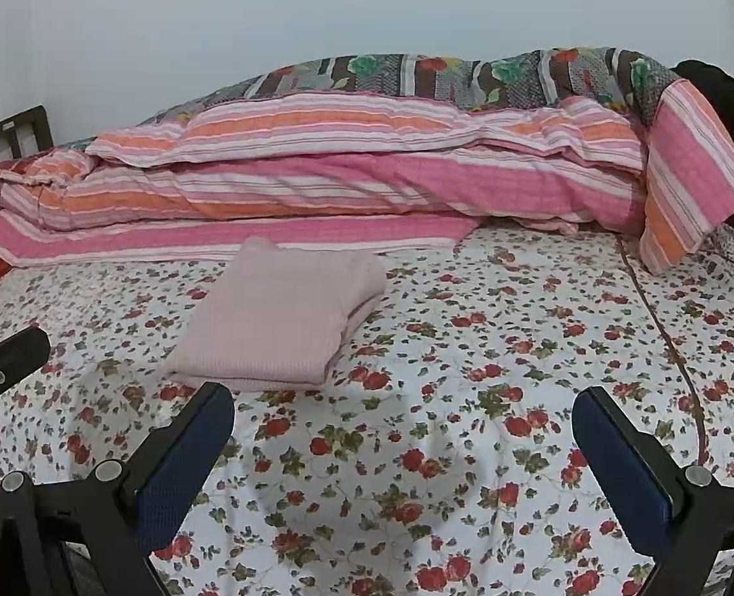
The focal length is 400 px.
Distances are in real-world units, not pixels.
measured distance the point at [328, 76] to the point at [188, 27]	49.2 cm
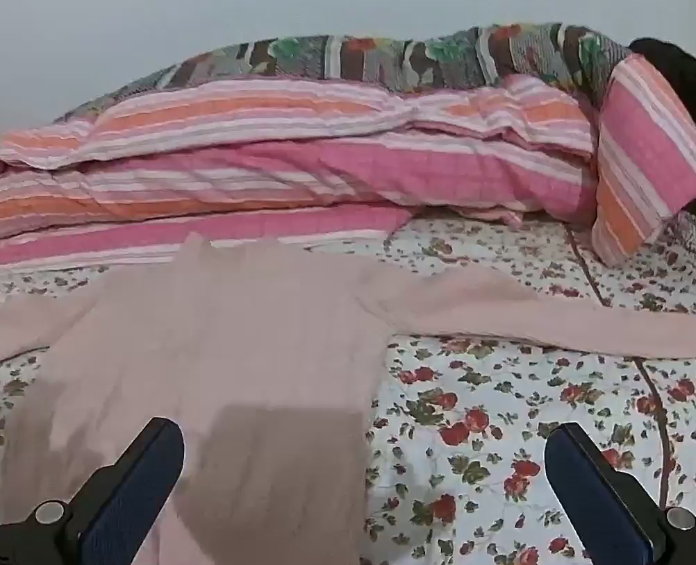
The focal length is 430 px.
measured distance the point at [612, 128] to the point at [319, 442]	55.6 cm
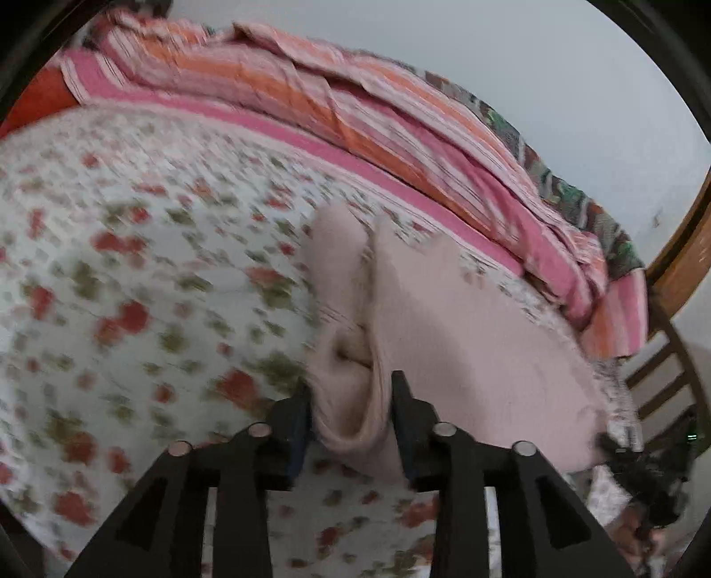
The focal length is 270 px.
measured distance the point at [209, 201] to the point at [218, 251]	6.8 cm
